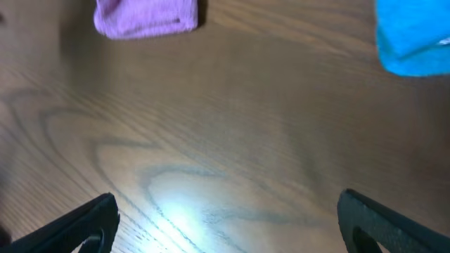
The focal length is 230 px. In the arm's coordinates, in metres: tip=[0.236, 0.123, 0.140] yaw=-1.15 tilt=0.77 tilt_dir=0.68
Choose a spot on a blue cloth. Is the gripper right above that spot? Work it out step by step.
Blue cloth: at (413, 27)
Where the gripper would land: (258, 203)
Offset right in the picture ≈ 0.153 m
Offset up in the picture ≈ 0.158 m
Picture right, in the arm's axes = (cos(yaw), sin(yaw)) = (cos(-1.15), sin(-1.15)) = (0.408, -0.913)
Picture up, in the arm's axes = (-sin(yaw), cos(yaw)) = (0.913, 0.408)
Move = offset right × picture right + offset up × picture up = 0.153 × (0.408, -0.913) + 0.158 × (0.913, 0.408) = (0.207, -0.075) m
Goal = tip + move = (0.236, 0.123) + (0.207, -0.075) = (0.443, 0.048) m
Length of the move = √(0.207² + (-0.075)²) = 0.220 m
Lined up (within 0.02 m)? 0.220 ≥ 0.02, so no
